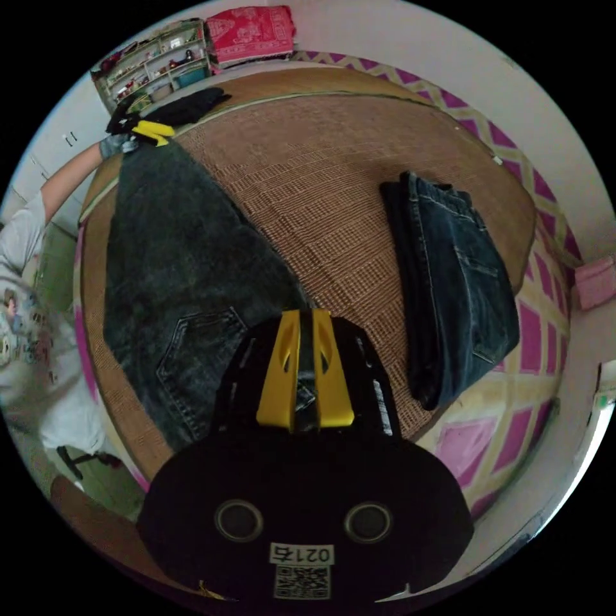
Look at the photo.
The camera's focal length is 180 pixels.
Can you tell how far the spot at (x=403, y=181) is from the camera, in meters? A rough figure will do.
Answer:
0.26 m
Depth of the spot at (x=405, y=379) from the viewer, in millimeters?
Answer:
240 mm
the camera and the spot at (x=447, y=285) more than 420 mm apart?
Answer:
no
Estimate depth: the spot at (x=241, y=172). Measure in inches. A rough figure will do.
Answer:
12 in
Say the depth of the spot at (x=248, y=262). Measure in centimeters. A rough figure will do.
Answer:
24 cm
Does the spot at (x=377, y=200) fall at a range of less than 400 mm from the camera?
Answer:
yes
